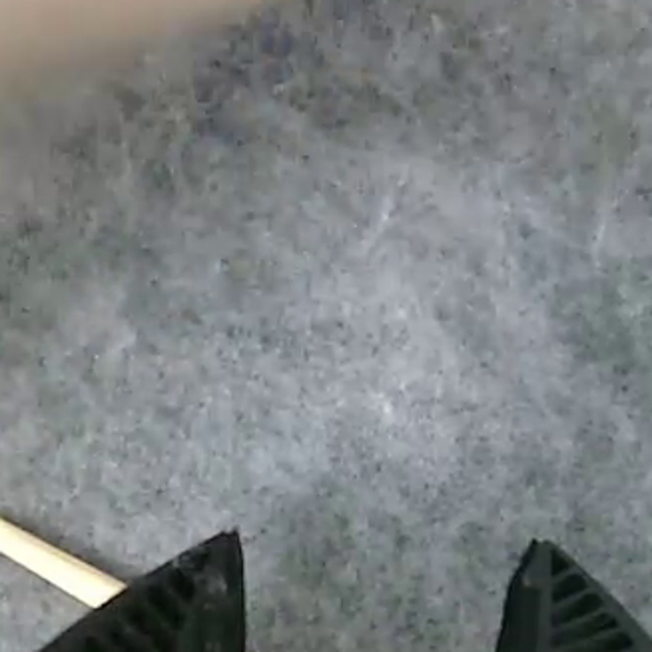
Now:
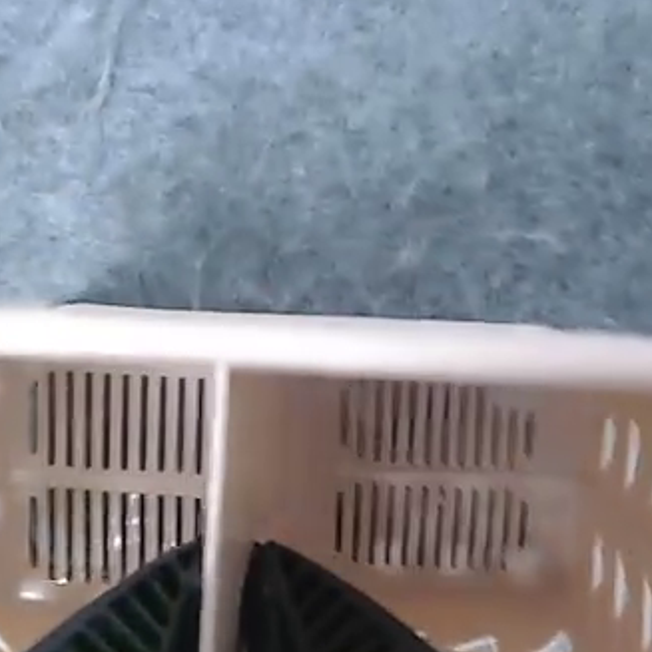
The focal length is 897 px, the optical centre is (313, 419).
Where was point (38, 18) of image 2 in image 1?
out of view
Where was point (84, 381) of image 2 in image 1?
out of view
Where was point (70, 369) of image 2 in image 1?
out of view
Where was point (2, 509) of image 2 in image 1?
out of view
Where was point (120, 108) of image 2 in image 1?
out of view
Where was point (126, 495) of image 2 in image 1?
out of view
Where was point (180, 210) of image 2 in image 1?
out of view
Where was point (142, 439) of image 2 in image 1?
out of view
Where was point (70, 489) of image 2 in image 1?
out of view
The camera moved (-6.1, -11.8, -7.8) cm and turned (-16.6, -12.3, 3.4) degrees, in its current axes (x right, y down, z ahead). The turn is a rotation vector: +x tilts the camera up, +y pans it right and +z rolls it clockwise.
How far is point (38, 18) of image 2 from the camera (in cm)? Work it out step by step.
In image 1: out of view, so can't triangulate
Depth by eye ~ 21.7 cm
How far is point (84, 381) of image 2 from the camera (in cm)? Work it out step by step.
In image 1: out of view, so can't triangulate
Depth by eye ~ 21.3 cm
